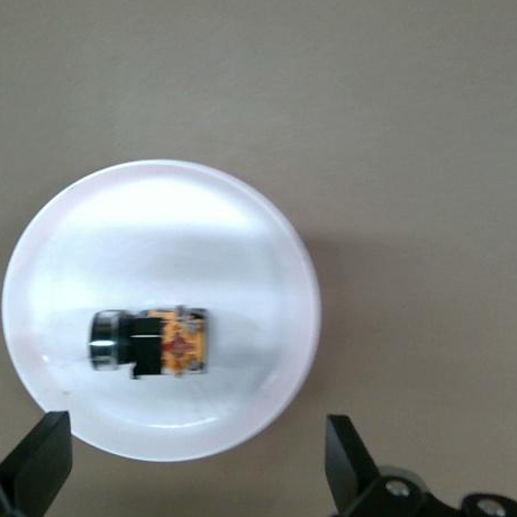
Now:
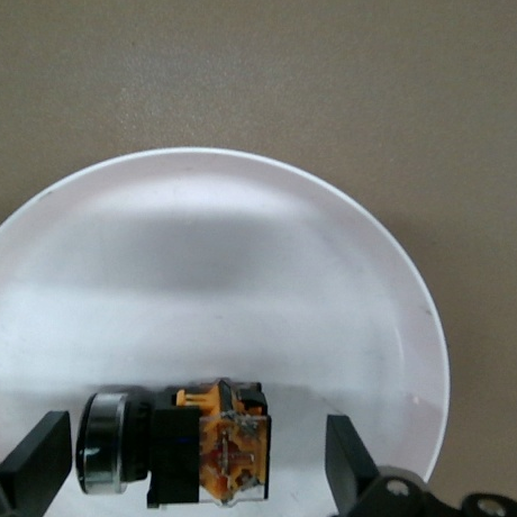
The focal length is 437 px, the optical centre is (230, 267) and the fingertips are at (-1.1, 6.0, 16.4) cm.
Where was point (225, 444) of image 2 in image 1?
[178, 338]
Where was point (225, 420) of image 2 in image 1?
[179, 323]
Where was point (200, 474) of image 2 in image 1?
[162, 357]
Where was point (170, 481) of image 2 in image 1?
[145, 361]
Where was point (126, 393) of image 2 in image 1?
[119, 312]
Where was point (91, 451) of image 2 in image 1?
[98, 342]
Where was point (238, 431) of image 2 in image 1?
[187, 330]
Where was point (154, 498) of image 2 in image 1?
[136, 372]
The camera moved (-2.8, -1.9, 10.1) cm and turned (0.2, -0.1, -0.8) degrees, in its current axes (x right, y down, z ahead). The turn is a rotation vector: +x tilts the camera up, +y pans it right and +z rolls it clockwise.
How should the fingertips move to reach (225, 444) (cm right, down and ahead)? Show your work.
Same point in image 1: (178, 338)
Lens distortion: small
With the camera's turn undone = (178, 338) rotated by (-0.2, 0.1, 0.8) degrees = (178, 339)
Disparity in y = 339 - 444 = -105 px
Pixels from centre = 339 - 267 = 72 px
Depth = (focal length * move down - pixels from centre * move ahead) / disparity = (437 * (-1.9) - 72 * 10.1) / (-105) = (-830.3 - 727.2) / (-105) = -1557.5 / (-105) = 14.8 cm
Right of the camera = (x - centre x) * depth / focal length = (225 - 230) * 14.8 / 437 = -0.2 cm
Down from the camera = (y - centre y) * depth / focal length = (444 - 267) * 14.8 / 437 = 6.0 cm
Offset = (right, down, depth) - fingertips = (-0.2, 6.0, 14.8) - (-1.1, 6.0, 16.4) = (0.9, 0.0, -1.6) cm
Would the fingertips close on that exact spot? yes
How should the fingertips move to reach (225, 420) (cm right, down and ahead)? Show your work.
Same point in image 1: (179, 323)
Lens distortion: small
With the camera's turn undone = (179, 323) rotated by (-0.2, 0.1, 0.8) degrees = (179, 324)
Disparity in y = 324 - 420 = -96 px
Pixels from centre = 324 - 267 = 57 px
Depth = (focal length * move down - pixels from centre * move ahead) / disparity = (437 * (-1.9) - 57 * 10.1) / (-96) = (-830.3 - 575.7) / (-96) = -1406 / (-96) = 14.6 cm
Right of the camera = (x - centre x) * depth / focal length = (225 - 230) * 14.6 / 437 = -0.2 cm
Down from the camera = (y - centre y) * depth / focal length = (420 - 267) * 14.6 / 437 = 5.1 cm
Offset = (right, down, depth) - fingertips = (-0.2, 5.1, 14.6) - (-1.1, 6.0, 16.4) = (0.9, -0.9, -1.8) cm
Would the fingertips close on that exact spot? yes
